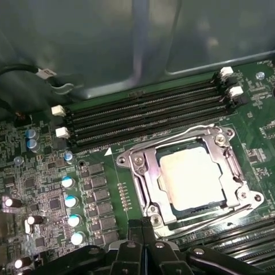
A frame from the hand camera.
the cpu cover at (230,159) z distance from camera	0.183m
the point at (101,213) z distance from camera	0.163m
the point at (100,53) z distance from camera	0.162m
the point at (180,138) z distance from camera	0.191m
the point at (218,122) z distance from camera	0.200m
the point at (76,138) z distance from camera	0.184m
